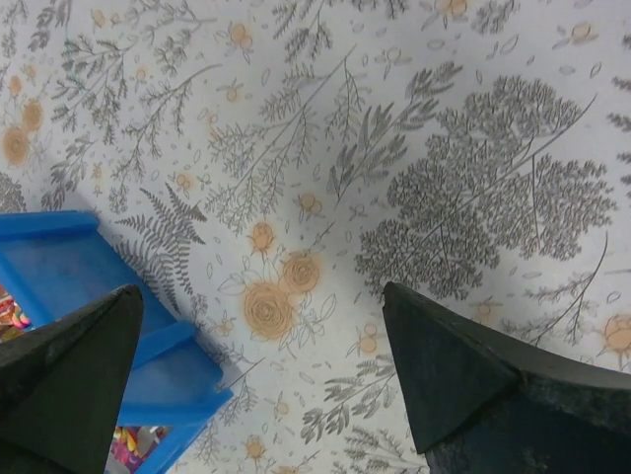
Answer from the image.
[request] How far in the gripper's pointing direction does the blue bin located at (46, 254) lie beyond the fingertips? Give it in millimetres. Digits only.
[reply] 120
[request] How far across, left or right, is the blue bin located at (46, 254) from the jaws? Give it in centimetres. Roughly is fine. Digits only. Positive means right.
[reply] -17
